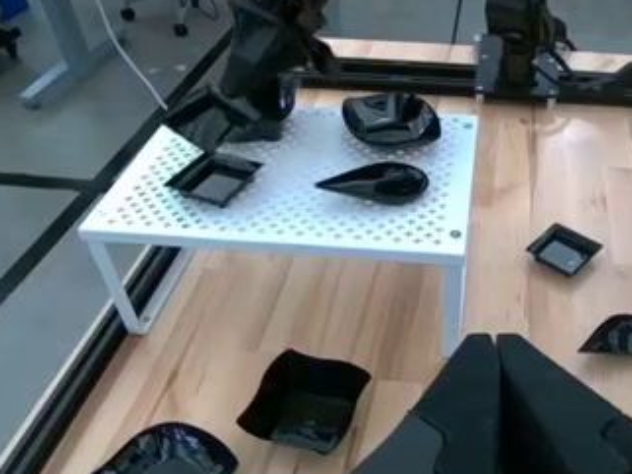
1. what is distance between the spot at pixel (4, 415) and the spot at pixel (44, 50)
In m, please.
2.15 meters
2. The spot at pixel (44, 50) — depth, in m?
3.28 meters
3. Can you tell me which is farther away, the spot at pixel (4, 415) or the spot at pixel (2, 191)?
the spot at pixel (2, 191)
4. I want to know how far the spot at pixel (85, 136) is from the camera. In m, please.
2.62 meters
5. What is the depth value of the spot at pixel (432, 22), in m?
3.09 meters
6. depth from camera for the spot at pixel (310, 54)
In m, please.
0.58 meters
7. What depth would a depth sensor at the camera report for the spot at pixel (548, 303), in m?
0.61 meters
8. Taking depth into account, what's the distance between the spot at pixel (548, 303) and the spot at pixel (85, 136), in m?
2.33 meters
